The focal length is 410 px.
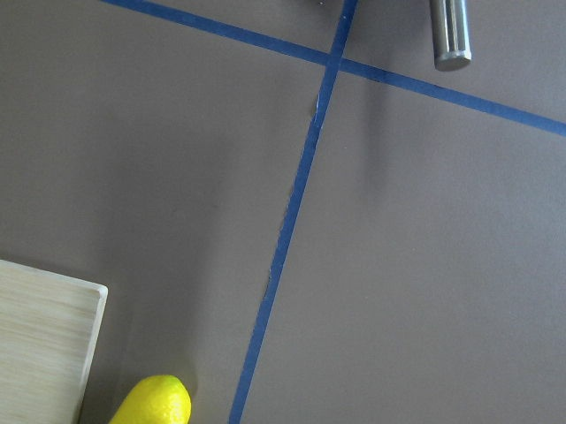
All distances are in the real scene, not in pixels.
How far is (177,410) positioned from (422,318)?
212 mm

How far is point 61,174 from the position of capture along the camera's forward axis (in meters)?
0.331

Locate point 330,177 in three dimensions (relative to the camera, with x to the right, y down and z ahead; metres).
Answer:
(0.038, -0.027, 0.340)

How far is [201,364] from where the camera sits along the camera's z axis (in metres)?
0.345

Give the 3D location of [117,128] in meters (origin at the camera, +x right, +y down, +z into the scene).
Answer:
(-0.135, -0.067, 0.331)

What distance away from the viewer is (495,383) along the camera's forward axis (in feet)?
1.171

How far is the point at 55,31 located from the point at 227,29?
0.137 metres

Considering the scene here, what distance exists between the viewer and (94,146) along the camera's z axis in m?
0.331

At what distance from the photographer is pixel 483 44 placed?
1.113 ft

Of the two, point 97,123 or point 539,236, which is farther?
point 539,236

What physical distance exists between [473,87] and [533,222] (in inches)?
4.99

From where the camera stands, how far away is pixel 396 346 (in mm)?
351

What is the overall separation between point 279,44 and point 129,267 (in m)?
0.220

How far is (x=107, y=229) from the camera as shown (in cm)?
33.5

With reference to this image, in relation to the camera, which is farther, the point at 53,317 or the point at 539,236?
the point at 539,236

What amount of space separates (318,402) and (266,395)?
4.5 centimetres

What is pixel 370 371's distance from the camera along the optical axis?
1.152ft

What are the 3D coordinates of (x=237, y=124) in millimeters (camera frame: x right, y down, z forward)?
(-38, -71, 334)

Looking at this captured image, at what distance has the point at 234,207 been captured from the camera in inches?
13.32

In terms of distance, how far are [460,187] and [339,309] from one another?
14.5cm
